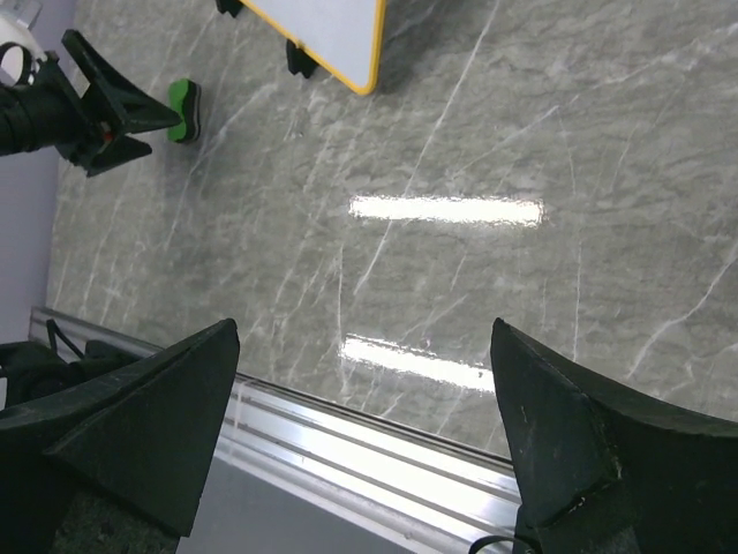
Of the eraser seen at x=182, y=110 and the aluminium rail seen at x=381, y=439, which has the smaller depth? The aluminium rail.
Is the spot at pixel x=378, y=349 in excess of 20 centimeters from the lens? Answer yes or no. Yes.
